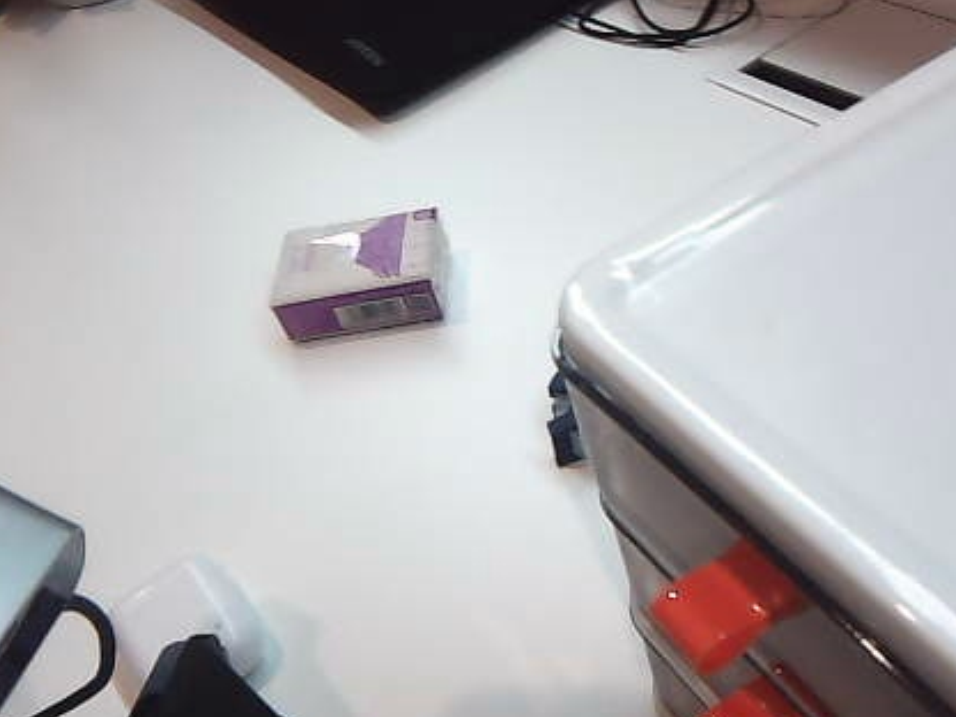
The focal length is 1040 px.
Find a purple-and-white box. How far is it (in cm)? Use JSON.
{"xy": [361, 281], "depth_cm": 46.3}
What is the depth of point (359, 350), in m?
0.477
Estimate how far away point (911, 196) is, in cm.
21.2
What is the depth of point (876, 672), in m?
0.165
